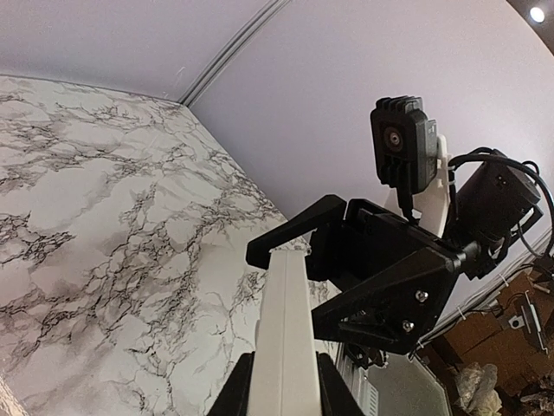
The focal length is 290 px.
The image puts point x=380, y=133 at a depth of 16.7 cm.
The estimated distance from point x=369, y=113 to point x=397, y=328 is 65.7 cm.
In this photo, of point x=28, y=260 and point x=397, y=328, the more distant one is point x=28, y=260.
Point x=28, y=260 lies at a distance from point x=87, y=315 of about 7.8 cm.
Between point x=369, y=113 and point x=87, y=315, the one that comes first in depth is point x=87, y=315.
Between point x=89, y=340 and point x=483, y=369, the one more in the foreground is point x=89, y=340.
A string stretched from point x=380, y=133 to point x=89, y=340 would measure 28.2 cm.
